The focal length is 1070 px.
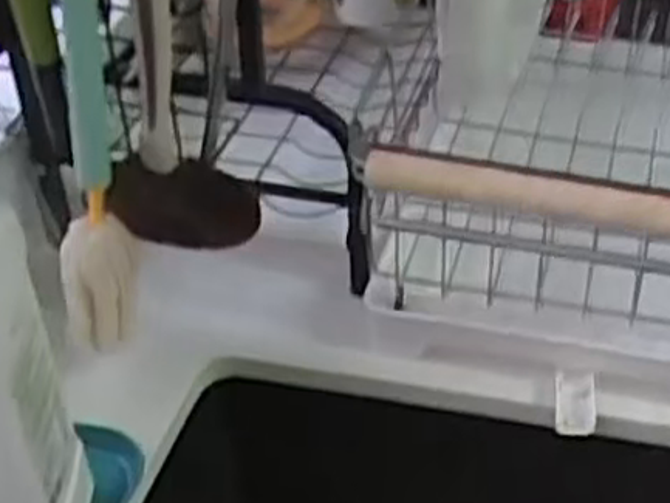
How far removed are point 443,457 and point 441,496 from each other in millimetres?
40

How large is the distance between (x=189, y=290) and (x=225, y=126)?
5.12 inches

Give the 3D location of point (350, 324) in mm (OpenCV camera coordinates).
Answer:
(11, 48, 703)

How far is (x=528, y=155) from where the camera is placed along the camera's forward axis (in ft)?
2.779

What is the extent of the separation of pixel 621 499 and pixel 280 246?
290mm

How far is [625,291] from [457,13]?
0.255 m

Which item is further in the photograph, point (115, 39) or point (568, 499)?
point (568, 499)

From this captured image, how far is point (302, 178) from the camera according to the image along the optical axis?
2.551 feet

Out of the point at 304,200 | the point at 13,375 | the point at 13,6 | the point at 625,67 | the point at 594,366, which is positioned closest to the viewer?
the point at 13,375

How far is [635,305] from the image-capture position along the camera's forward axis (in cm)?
63.9

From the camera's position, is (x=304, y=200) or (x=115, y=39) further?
(x=304, y=200)

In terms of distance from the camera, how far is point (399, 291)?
69.4cm

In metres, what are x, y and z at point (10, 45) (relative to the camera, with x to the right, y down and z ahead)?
(-0.181, -0.115, 0.629)

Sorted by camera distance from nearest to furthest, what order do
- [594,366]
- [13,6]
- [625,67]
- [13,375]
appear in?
1. [13,375]
2. [13,6]
3. [594,366]
4. [625,67]

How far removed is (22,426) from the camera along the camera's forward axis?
0.500 meters

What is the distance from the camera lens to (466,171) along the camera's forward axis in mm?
530

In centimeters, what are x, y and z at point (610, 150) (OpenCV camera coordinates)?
(21.1, -7.7, 80.4)

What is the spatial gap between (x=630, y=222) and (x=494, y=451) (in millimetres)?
233

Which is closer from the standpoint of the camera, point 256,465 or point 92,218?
point 92,218

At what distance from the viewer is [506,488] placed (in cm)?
71.0

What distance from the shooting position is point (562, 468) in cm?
68.8

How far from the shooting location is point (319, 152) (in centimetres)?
78.5

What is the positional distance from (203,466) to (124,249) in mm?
206
